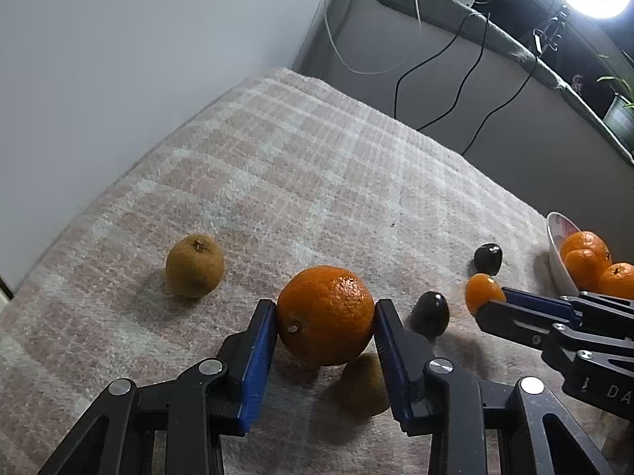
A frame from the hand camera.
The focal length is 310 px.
Question: Which direction, left or right, would a camera pan that heads toward the brown fruit at (195, 264)?
Answer: left

Question: To slide the brown fruit at (195, 264) toward the large orange at (324, 310), which way do I push it, left or right, from the camera's view?
Answer: right

